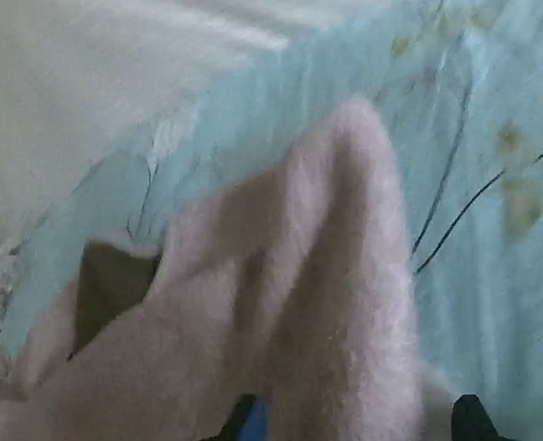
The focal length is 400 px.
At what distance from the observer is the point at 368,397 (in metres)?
0.106

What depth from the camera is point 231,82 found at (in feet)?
1.111

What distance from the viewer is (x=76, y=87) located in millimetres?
357

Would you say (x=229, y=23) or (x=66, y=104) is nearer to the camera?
(x=229, y=23)

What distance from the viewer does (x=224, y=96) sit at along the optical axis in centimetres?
34.8

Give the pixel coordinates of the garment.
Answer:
(348, 328)

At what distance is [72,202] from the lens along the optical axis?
1.520 feet

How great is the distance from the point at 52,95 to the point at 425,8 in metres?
0.359

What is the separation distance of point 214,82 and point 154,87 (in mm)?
60

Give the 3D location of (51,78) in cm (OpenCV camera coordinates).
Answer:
(-23.5, -15.8, 35.5)

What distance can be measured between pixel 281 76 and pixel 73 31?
21.3 cm

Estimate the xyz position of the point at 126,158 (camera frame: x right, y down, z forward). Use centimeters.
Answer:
(-15.7, -7.1, 40.8)

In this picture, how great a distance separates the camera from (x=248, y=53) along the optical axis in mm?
318

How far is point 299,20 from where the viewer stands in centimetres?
29.3

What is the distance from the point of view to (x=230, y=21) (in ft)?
0.989

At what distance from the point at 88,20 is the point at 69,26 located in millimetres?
25
